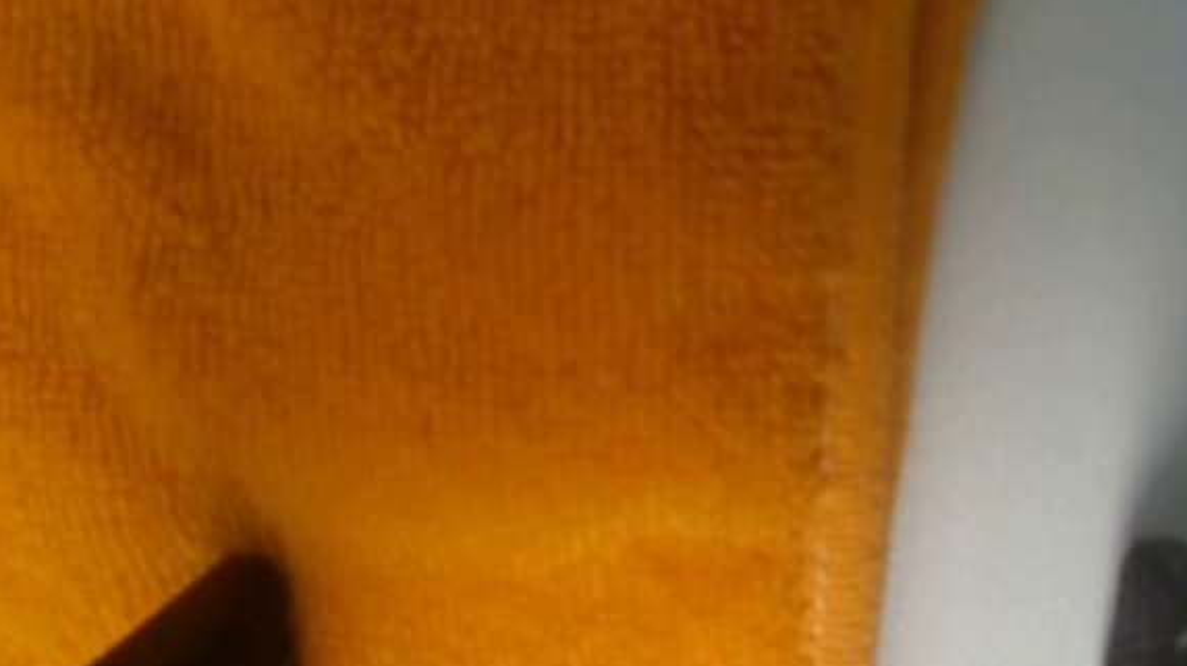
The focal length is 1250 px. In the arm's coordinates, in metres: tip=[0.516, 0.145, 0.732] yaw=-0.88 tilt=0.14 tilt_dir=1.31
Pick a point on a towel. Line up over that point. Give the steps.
Towel: at (461, 146)
Where the gripper would land: (690, 596)
Gap right in the picture ≈ -0.019 m
Gap up in the picture ≈ 0.047 m
Picture right, in the arm's axes = (cos(yaw), sin(yaw)) = (cos(-0.88), sin(-0.88)) = (0.637, -0.771)
Picture up, in the arm's axes = (-sin(yaw), cos(yaw)) = (0.771, 0.637)
Move = gap right · picture right + gap up · picture up = -0.019 · (0.637, -0.771) + 0.047 · (0.771, 0.637) = (0.024, 0.045) m
New position = tip + move = (0.516, 0.145) + (0.024, 0.045) = (0.540, 0.190) m
Length of the move = √(0.024² + 0.045²) = 0.051 m
Lined up already (within 0.02 m)? 0.051 ≥ 0.02, so no
